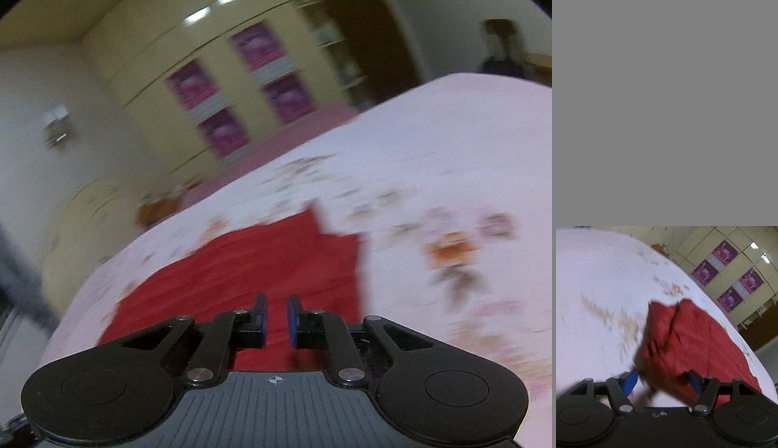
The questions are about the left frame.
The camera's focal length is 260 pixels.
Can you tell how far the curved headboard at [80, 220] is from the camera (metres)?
1.25
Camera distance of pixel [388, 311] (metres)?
0.23
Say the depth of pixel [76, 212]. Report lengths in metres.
1.24
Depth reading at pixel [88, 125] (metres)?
1.53
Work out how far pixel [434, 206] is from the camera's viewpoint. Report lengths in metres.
0.29
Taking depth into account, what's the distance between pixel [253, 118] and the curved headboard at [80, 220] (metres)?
1.76
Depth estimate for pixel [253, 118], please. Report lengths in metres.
2.25
